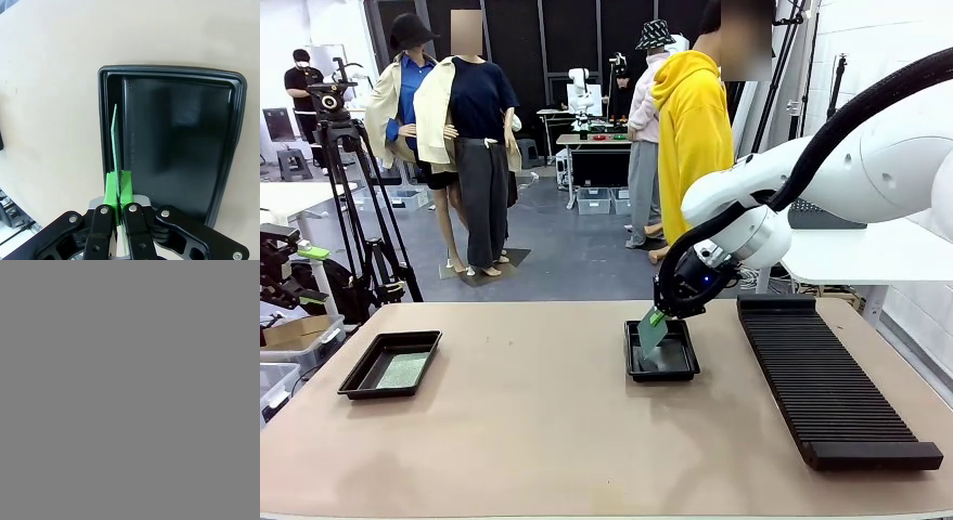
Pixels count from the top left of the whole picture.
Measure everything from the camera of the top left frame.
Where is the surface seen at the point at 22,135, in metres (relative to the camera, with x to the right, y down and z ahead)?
(-0.238, 0.011, 0.391)

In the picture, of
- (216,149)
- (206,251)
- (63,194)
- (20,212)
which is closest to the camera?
(206,251)

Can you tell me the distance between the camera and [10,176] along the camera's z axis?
1.706ft

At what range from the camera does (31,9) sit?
271 millimetres

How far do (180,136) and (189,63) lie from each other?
74mm

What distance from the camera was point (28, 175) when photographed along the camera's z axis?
1.415 feet

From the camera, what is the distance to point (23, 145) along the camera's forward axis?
1.307 ft

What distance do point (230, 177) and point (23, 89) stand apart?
0.368 meters

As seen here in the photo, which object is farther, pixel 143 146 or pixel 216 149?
pixel 143 146

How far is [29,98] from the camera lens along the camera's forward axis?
33.1 centimetres

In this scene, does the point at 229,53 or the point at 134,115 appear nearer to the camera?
the point at 229,53

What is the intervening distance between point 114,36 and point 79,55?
6.0cm

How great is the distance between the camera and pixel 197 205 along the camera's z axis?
20.5 cm

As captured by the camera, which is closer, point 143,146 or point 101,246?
point 101,246

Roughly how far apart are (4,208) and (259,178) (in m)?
3.098

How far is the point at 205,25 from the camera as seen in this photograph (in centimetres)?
15.3

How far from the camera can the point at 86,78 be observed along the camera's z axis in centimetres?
24.4

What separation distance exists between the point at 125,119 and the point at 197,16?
0.135 m

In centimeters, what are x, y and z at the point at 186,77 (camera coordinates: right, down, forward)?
(4.6, -4.3, 15.4)

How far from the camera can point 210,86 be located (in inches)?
6.47

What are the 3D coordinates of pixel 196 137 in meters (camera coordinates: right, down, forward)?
(0.065, 0.007, 0.186)

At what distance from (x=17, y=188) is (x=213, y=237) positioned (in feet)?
1.944

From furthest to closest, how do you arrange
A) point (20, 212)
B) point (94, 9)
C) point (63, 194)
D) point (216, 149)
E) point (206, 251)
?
point (20, 212) → point (63, 194) → point (94, 9) → point (216, 149) → point (206, 251)
